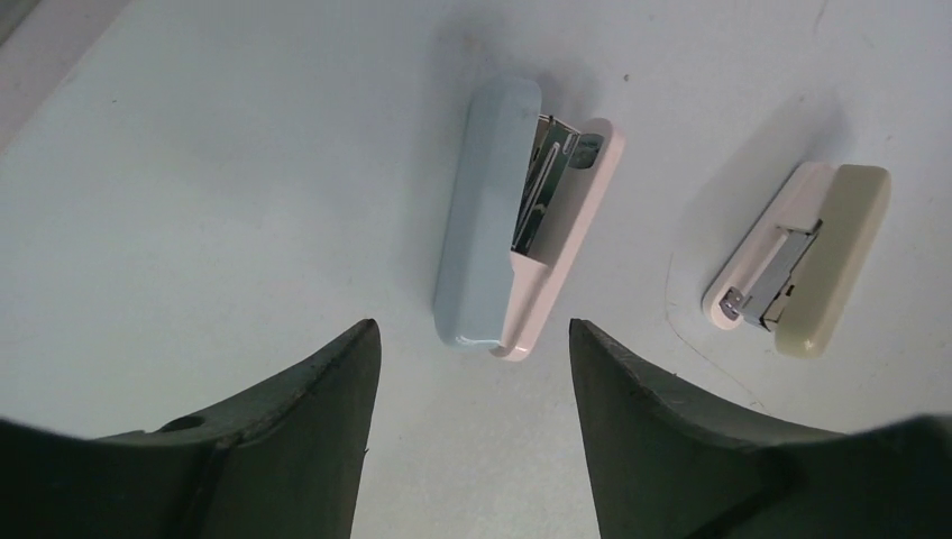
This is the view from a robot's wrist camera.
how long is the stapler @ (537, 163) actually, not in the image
94 mm
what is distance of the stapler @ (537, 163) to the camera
181 mm
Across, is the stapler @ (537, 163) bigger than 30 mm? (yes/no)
Yes
